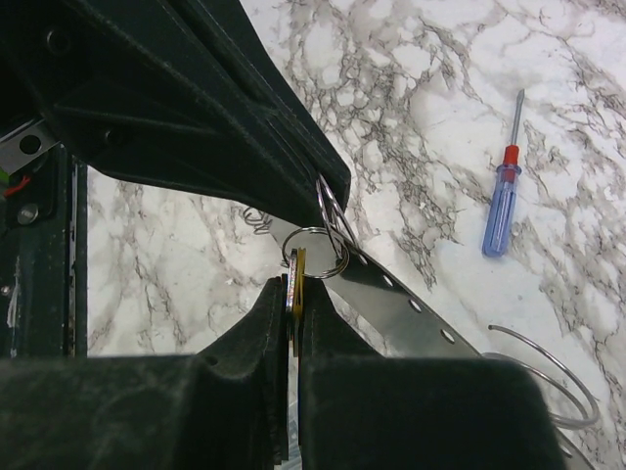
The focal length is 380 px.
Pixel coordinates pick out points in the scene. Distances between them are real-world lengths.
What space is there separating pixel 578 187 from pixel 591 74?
14.5 centimetres

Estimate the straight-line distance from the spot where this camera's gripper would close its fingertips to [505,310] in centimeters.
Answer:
28.2

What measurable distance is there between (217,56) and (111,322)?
421mm

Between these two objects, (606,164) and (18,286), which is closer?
(606,164)

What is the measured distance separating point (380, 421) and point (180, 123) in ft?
0.297

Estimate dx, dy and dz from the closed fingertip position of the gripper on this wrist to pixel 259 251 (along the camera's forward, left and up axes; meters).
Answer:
(0.277, 0.057, 0.005)

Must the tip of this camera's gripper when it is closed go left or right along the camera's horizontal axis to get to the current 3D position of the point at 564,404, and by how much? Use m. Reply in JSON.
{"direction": "right", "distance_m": 0.026}

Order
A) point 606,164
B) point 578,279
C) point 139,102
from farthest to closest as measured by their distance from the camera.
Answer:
point 606,164 → point 578,279 → point 139,102

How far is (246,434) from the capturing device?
6.0 centimetres

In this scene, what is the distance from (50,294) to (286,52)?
1.420ft

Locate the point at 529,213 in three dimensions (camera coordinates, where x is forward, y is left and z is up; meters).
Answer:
(0.385, -0.216, 0.024)

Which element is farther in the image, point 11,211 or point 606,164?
point 11,211

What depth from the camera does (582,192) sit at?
15.07 inches

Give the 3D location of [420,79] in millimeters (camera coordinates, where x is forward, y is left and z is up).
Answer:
(466, -127, 193)

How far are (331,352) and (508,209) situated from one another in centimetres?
35.2

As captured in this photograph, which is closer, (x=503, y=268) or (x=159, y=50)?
(x=159, y=50)

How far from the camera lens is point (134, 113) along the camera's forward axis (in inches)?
3.94

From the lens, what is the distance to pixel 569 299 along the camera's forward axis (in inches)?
13.80

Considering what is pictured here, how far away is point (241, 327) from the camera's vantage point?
0.094 metres

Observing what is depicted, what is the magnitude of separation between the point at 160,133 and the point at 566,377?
373mm

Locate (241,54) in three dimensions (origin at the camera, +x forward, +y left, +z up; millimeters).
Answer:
(91, 18, 44)

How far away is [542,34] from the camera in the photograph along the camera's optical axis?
0.457 metres

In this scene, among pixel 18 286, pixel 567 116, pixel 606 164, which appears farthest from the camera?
pixel 18 286

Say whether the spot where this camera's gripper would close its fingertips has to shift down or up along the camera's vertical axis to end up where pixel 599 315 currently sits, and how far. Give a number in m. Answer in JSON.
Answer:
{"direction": "down", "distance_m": 0.051}

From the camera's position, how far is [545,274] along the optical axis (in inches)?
14.25

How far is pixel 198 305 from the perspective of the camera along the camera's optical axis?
41.7 centimetres

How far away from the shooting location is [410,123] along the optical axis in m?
0.447
